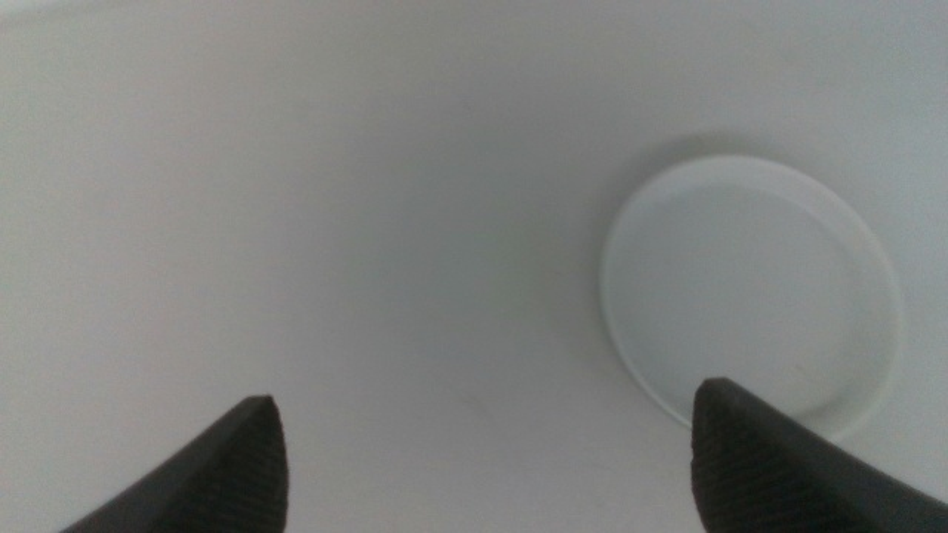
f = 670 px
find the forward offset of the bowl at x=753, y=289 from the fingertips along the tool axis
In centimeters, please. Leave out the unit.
32.1
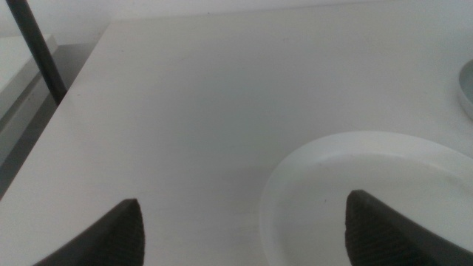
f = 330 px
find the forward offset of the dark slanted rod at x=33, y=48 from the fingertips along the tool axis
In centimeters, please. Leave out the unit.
28.0
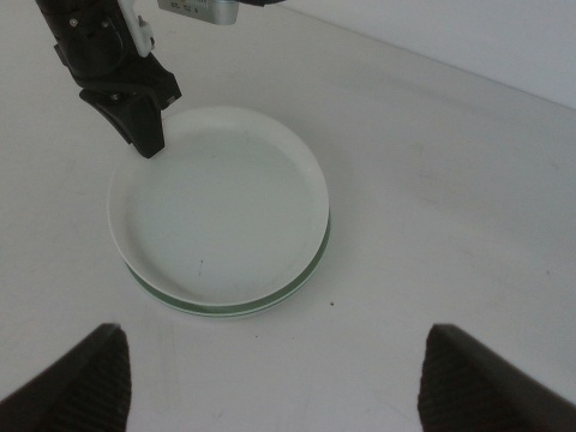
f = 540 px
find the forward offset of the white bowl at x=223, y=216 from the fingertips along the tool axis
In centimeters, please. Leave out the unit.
36.6
